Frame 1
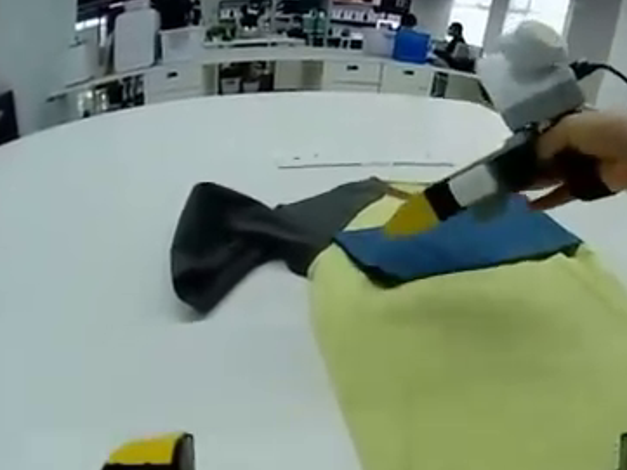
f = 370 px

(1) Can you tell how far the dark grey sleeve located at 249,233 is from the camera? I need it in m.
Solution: 0.356
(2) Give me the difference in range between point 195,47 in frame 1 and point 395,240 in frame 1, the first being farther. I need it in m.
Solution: 1.675
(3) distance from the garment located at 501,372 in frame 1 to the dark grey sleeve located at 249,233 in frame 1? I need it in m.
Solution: 0.257
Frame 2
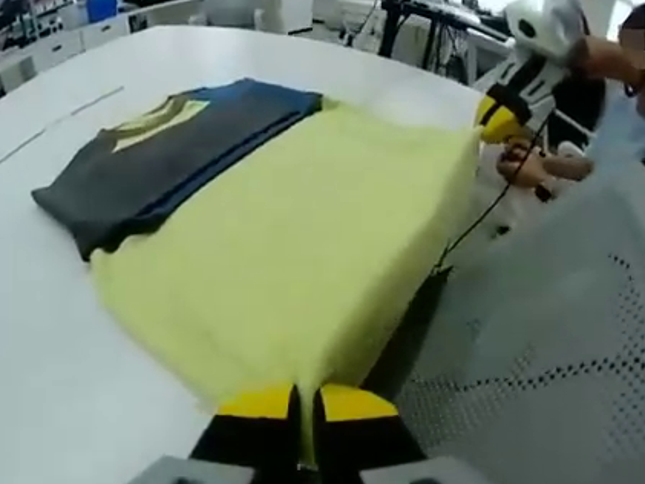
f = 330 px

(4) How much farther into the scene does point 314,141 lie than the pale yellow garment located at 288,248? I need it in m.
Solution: 0.104
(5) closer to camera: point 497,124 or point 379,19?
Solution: point 497,124
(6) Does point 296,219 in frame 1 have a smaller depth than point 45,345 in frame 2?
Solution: Nope
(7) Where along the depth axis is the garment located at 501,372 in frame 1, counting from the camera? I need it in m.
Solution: 0.233
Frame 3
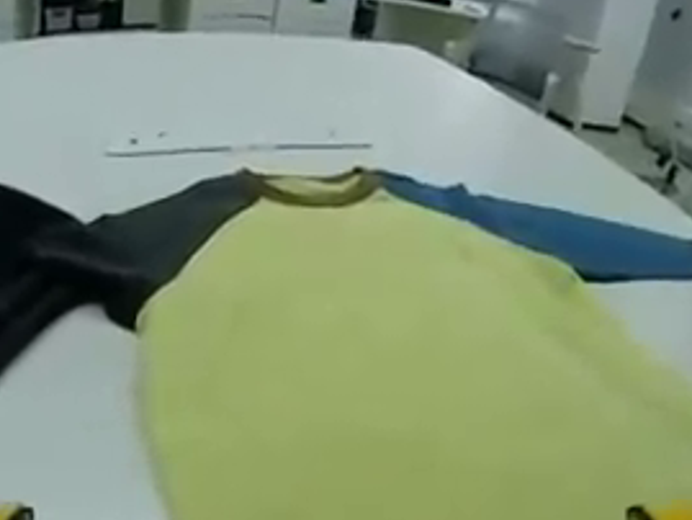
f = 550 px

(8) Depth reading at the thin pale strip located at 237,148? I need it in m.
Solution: 0.553
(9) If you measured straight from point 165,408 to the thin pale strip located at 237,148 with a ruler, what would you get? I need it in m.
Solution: 0.349
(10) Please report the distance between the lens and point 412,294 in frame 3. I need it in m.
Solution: 0.380
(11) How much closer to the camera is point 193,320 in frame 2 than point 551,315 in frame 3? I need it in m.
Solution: 0.214
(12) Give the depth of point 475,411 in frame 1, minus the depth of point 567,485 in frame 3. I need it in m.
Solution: -0.058
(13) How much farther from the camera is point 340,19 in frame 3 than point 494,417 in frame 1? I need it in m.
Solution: 2.241
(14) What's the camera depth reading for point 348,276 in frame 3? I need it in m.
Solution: 0.380
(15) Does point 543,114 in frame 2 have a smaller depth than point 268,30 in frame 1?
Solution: Yep
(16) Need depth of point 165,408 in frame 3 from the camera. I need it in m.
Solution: 0.263
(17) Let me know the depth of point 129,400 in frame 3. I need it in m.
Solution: 0.266
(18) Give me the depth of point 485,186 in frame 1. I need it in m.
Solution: 0.242
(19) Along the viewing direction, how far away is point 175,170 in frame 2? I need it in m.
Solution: 0.270
